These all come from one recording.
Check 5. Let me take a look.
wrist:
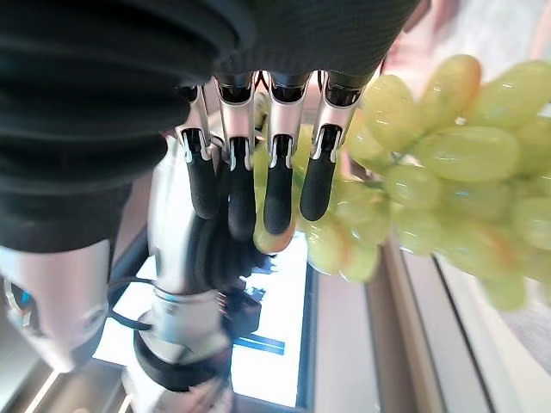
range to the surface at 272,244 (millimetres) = 159
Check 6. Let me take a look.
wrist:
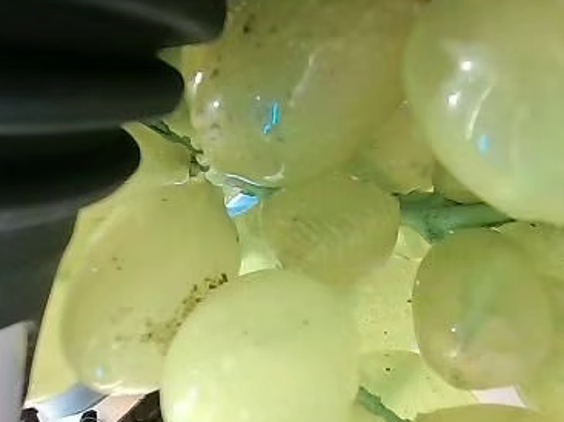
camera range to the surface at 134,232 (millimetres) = 77
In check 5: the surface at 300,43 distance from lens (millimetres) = 67
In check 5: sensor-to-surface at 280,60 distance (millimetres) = 74
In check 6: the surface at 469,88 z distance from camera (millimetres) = 65
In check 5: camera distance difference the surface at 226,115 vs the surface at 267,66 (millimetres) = 48
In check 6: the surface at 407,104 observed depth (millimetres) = 77
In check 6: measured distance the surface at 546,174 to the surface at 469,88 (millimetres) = 15
